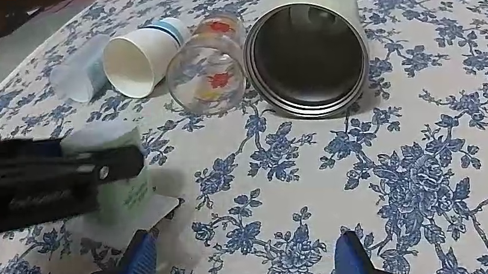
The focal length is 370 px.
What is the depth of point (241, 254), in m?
0.210
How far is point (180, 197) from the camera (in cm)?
25.7
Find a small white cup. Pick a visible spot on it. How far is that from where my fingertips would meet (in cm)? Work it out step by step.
Where the fingertips would meet: at (248, 249), depth ~ 12.9 cm
Small white cup: at (138, 57), depth ~ 35.2 cm
Forward = object depth - fingertip depth = 35.2 - 12.9 = 22.3 cm
Right of the fingertips ~ -10.7 cm
Down from the fingertips ~ -12.6 cm
Distance = sqrt(forward**2 + right**2 + down**2) = sqrt(22.3**2 + (-10.7)**2 + (-12.6)**2) = 27.8 cm
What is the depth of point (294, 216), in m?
0.221
